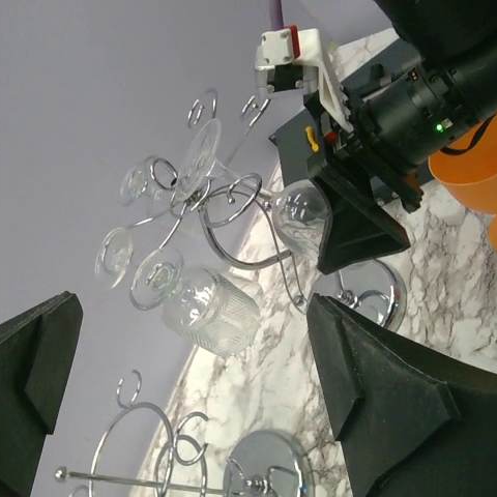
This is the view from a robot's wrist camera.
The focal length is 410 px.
Compute the distance along the gripper's forward axis from the finger tips to the orange goblet. Give it in centimeters. Digits only. Answer: 19.3
How far do the fingertips need to slide left or right to match up with the orange goblet? Give it in centimeters. Answer: 25.3 to the right
